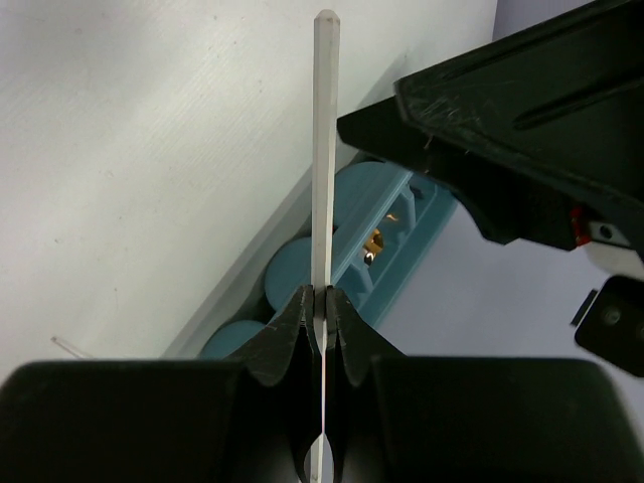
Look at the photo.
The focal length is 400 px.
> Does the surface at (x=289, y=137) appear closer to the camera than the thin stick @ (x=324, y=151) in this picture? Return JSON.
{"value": false}
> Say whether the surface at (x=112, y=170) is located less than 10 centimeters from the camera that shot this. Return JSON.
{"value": false}
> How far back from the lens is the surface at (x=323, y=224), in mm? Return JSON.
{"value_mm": 138}
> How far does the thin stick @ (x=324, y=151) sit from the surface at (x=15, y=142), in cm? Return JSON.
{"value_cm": 18.5}
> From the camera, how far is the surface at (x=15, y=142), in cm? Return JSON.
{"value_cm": 21.1}
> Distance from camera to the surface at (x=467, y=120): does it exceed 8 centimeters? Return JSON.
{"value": true}
